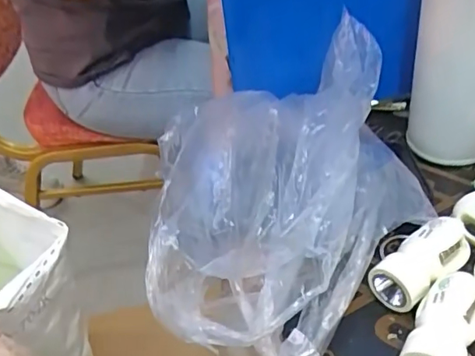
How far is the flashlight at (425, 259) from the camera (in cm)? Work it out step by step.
Opposite edges: (377, 299), (464, 226)
Physical size: about 6.4 cm
Apparent size = sqrt((464 - 377)^2 + (299 - 226)^2) = 114 px
Focal length: about 540 px
Depth = focal length * physical size / apparent size = 540 * 6.4 / 114 = 30.3 cm
